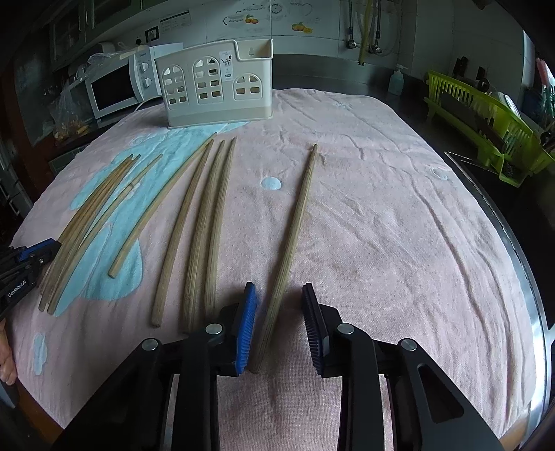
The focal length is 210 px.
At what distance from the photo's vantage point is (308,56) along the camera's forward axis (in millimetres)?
763

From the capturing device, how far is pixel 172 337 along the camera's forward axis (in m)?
0.11

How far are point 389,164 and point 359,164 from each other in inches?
1.67

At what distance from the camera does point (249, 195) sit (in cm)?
18.7

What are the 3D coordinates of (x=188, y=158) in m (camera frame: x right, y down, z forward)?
(-0.106, -0.094, 0.231)

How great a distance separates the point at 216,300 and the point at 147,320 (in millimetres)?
51

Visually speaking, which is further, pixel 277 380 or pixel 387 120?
pixel 387 120

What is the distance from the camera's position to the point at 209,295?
0.12 metres

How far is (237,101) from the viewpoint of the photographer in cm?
28.7

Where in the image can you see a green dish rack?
(486, 115)

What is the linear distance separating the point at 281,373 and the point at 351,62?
1.21 meters

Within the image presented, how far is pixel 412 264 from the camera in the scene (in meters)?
0.14

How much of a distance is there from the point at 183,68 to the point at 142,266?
304mm

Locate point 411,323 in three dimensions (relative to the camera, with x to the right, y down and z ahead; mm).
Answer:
(86, 56, 109)

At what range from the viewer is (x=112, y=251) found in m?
0.15

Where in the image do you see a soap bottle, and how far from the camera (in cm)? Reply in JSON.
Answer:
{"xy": [397, 80], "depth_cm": 65.9}

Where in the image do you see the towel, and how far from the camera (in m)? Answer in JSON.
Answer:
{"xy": [381, 226], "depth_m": 0.162}

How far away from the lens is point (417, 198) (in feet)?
0.61

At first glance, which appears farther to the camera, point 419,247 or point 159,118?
point 159,118

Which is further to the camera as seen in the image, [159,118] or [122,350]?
[159,118]
